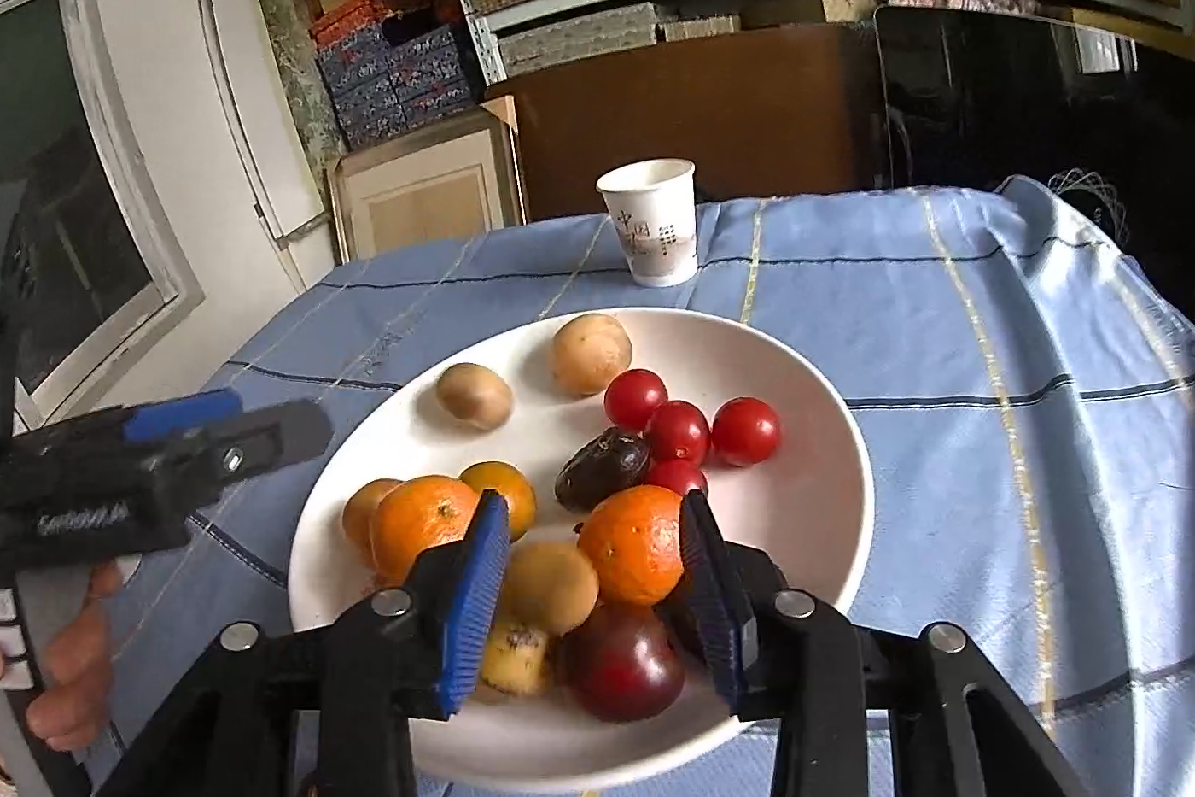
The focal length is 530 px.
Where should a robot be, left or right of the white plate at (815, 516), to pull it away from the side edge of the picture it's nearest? left
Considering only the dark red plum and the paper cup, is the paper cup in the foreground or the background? the background
